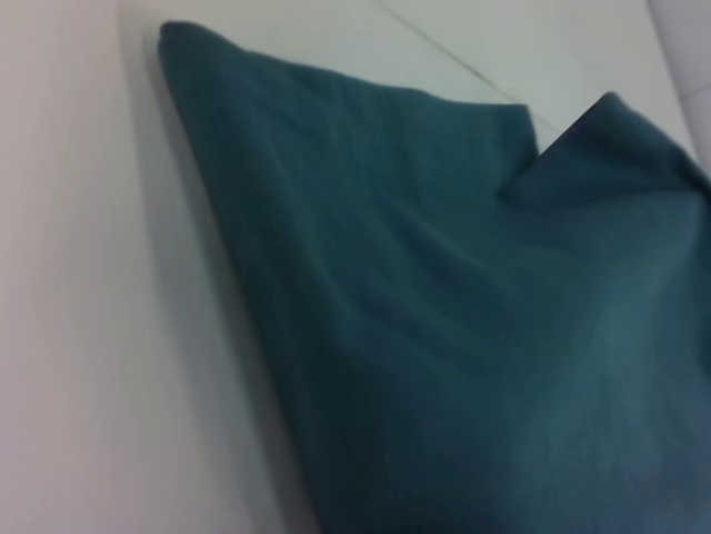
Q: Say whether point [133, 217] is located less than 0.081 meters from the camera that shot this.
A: No.
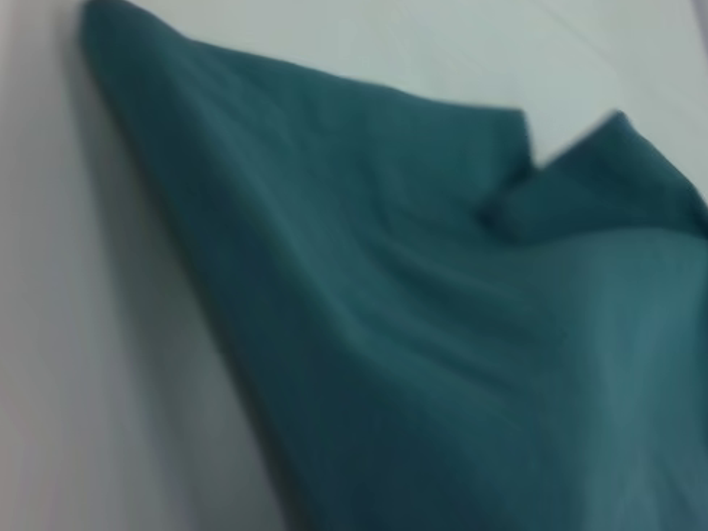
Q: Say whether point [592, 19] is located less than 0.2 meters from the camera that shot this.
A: No.
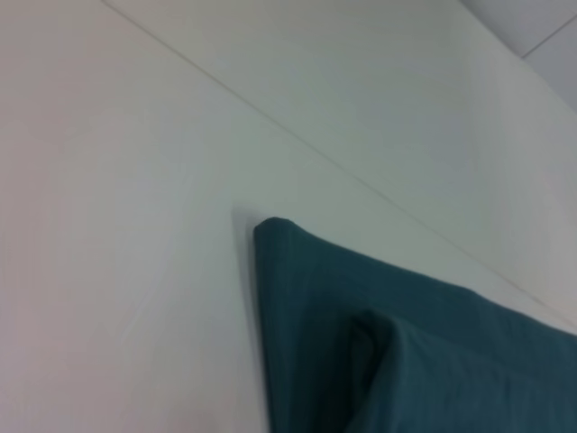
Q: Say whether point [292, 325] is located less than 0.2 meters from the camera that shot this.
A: No.
